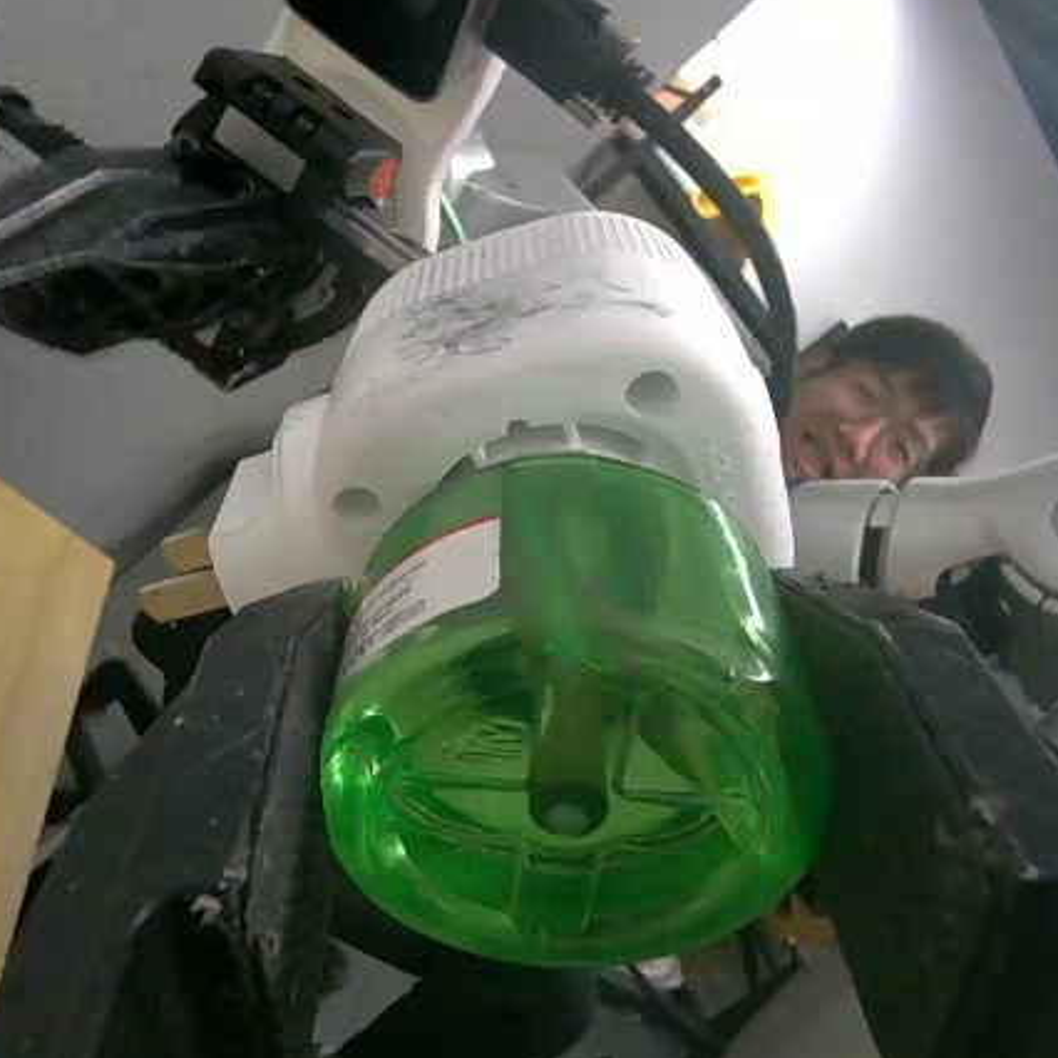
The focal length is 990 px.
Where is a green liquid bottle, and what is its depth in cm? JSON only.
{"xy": [577, 773], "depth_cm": 7.8}
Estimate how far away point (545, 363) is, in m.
0.10
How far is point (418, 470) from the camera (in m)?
0.11
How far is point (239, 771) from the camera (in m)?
0.07
